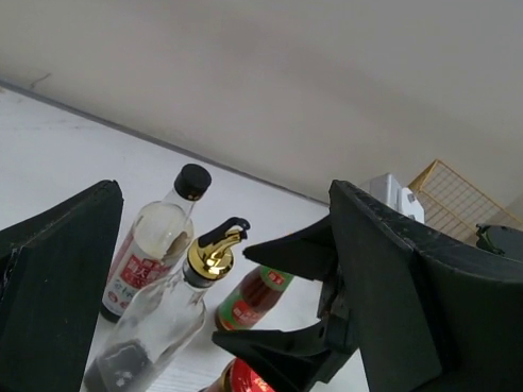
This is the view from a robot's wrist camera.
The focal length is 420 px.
camera range to the red-capped jar at (239, 377):
0.387 m
the white bottle at (158, 238) depth from viewpoint:
0.418 m
sideways move to the white bottle at (158, 238):
Left by 0.076 m
